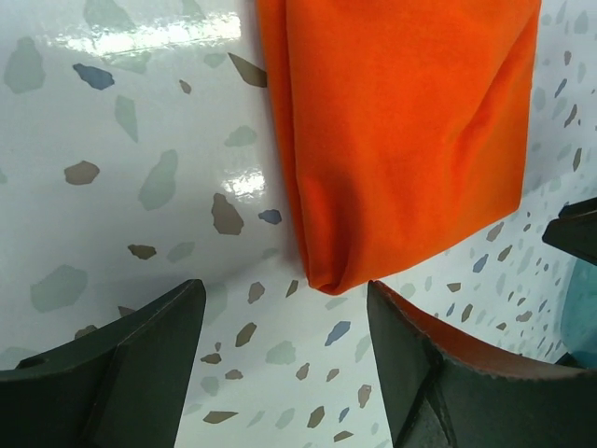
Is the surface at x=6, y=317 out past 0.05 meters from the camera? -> yes
